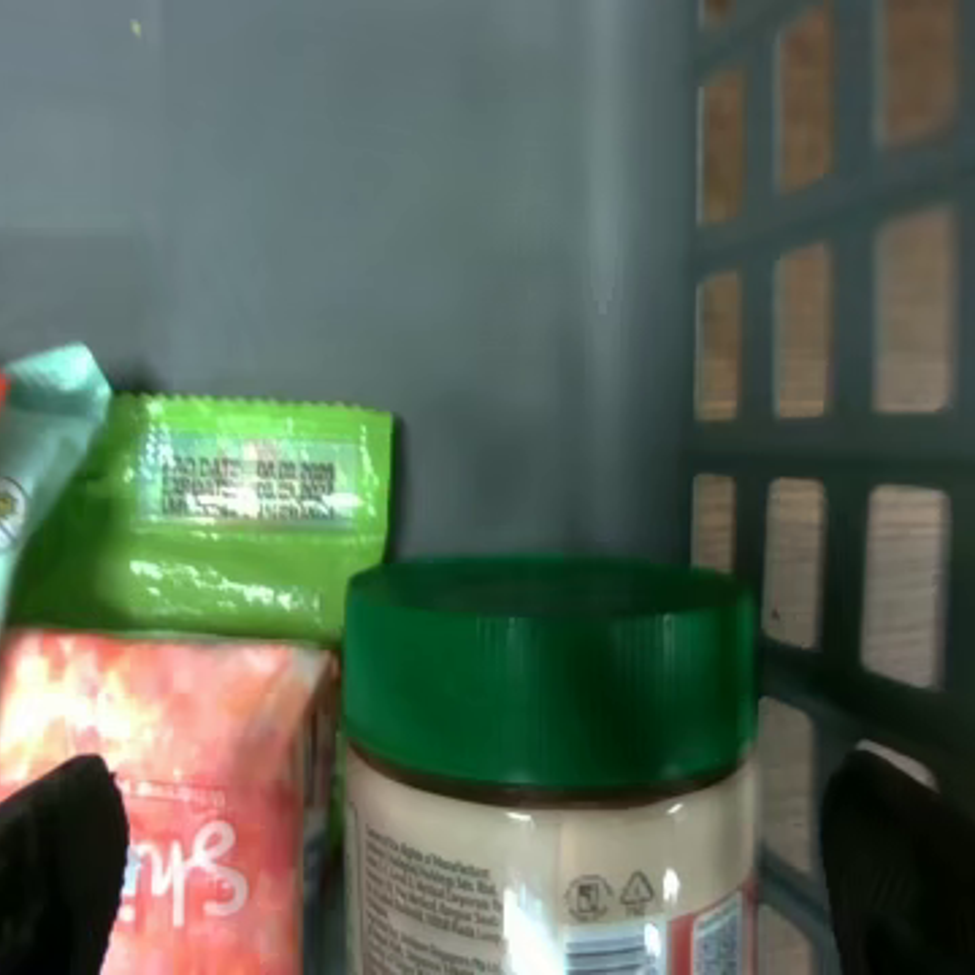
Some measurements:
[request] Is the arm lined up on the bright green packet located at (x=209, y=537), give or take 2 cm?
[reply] Nope
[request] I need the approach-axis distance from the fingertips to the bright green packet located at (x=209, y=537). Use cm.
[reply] 6.7 cm forward.
